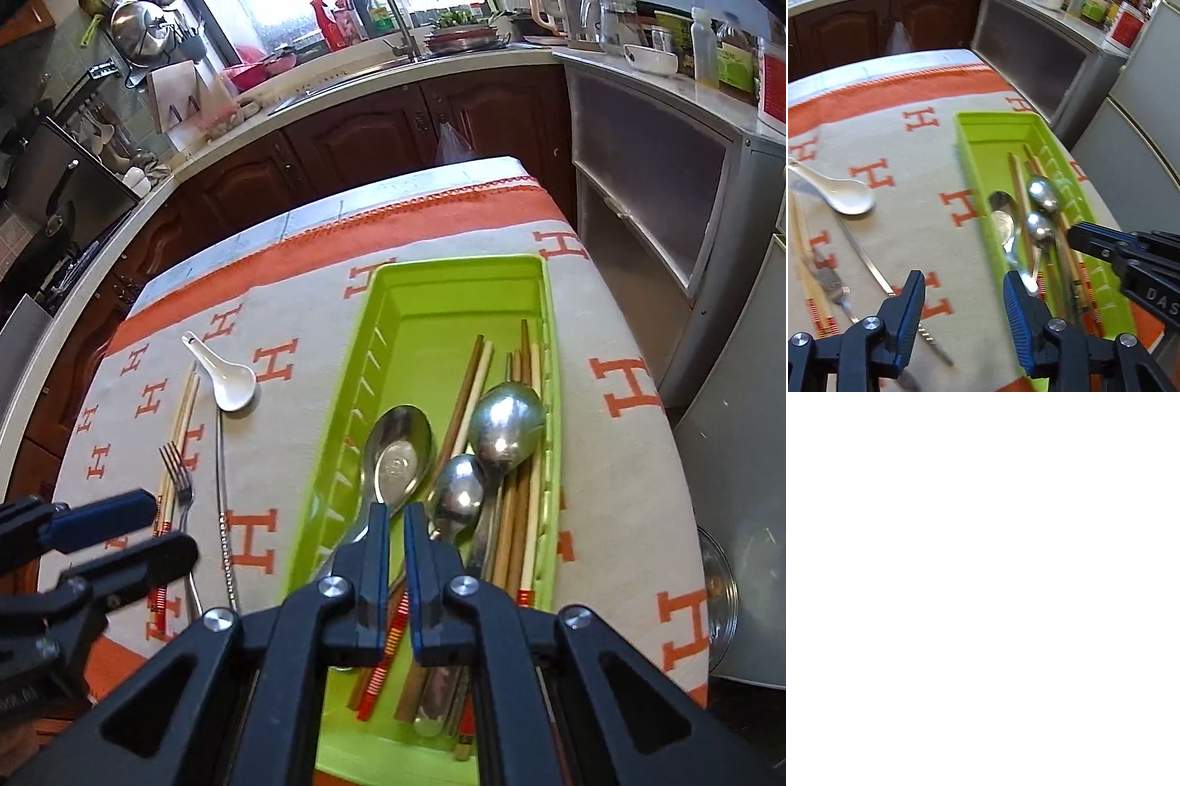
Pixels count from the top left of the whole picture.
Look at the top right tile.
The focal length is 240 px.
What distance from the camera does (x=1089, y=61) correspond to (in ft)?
1.780

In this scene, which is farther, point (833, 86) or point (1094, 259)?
point (833, 86)

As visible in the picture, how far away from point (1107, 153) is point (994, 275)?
21.57 inches

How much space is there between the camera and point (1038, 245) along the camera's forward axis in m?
0.248

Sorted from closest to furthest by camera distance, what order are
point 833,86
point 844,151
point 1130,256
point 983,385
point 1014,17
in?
point 1130,256 → point 983,385 → point 844,151 → point 833,86 → point 1014,17

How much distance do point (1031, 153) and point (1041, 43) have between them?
550 mm

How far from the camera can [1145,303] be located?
0.093m

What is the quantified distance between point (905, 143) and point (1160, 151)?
0.553 m

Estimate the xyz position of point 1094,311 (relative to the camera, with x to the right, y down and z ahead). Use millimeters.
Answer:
(122, 120, 222)

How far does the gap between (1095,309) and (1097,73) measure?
58.9 cm

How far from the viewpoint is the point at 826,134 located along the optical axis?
0.279 metres

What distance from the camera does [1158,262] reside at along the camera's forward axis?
0.106 m

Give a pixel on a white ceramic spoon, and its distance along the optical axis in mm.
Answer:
(847, 195), 234 mm

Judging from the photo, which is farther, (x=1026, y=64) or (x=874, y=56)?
(x=874, y=56)

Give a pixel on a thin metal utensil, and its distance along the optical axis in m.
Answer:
(868,261), 0.207 m

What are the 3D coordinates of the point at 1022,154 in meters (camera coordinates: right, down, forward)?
(0.052, -0.057, 0.327)

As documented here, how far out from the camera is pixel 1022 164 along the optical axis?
12.44 inches

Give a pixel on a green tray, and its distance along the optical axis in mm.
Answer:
(994, 128), 313 mm

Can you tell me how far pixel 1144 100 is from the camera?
1.512ft

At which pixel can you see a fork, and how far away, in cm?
(834, 288), 18.5 cm

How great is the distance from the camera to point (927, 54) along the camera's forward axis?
0.453m
